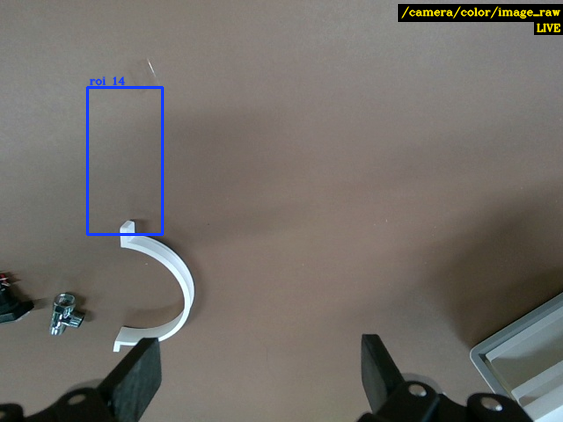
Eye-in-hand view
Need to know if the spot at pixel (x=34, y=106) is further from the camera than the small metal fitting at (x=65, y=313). nope
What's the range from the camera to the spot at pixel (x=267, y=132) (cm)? Approximately 37.1 cm.
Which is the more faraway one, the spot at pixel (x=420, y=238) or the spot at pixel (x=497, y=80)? The spot at pixel (x=420, y=238) sits farther back.
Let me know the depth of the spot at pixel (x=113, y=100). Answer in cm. Depth: 35.3 cm.
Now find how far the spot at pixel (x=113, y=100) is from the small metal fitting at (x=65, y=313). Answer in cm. My estimate is 28.5 cm.
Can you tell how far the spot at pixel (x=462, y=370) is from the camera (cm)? 52.0 cm or so.
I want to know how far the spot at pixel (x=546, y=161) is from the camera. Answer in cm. 39.1 cm, roughly.
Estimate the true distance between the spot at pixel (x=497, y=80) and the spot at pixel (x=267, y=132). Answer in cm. approx 24.9 cm
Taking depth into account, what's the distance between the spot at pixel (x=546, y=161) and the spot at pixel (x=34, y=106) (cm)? roughly 56.9 cm
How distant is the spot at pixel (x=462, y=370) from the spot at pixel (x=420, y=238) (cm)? Close to 25.2 cm.
